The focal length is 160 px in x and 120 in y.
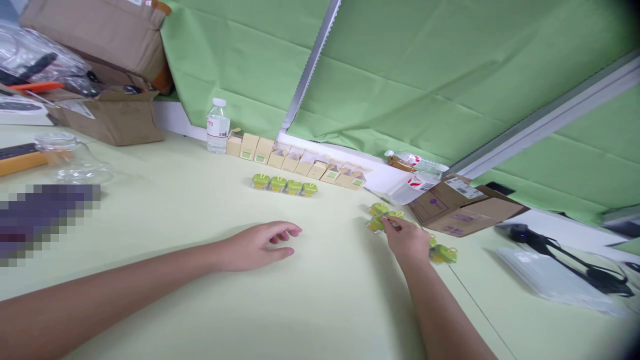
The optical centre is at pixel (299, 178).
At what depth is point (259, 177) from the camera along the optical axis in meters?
0.428

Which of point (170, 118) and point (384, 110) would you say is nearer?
point (384, 110)

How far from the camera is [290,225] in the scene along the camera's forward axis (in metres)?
0.292

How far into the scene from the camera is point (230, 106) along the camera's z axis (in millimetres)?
514

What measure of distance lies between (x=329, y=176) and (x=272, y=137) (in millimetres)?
270

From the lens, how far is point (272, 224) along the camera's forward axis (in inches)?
10.89

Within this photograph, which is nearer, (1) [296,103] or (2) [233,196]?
(2) [233,196]

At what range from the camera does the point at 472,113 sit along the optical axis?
0.506 meters

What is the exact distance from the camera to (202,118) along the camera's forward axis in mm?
504

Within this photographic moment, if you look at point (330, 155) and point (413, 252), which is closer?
point (413, 252)

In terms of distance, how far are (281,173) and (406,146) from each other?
0.518m

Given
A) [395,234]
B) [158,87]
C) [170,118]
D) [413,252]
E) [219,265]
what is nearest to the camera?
[219,265]

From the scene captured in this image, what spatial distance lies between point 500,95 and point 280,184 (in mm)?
708

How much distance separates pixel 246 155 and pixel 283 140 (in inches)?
5.88

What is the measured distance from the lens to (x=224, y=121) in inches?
18.83

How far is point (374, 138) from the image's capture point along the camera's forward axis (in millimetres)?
619

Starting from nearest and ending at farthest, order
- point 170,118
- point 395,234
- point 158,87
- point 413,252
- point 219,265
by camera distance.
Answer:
point 219,265 → point 413,252 → point 395,234 → point 158,87 → point 170,118

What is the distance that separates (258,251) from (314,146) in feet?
1.461

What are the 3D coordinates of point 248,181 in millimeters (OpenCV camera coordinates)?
(-146, 13, 454)

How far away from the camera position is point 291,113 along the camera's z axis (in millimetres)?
556

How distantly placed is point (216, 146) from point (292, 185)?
1.064ft

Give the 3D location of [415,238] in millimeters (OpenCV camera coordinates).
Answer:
(233, 160, 316)

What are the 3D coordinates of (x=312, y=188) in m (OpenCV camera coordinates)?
(0.040, 0.040, 0.465)
